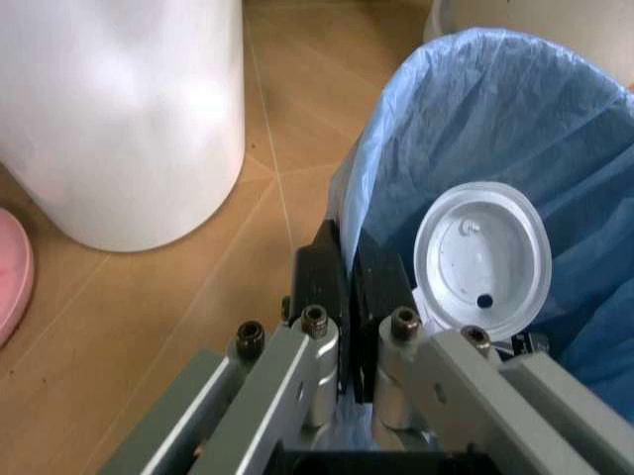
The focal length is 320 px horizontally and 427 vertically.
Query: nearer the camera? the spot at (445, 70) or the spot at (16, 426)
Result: spot at (445, 70)
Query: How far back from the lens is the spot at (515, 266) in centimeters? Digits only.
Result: 22.3
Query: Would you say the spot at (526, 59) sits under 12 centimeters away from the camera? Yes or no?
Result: No.
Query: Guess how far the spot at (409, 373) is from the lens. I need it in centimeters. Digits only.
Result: 8.4
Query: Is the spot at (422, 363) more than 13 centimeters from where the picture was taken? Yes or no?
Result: No.
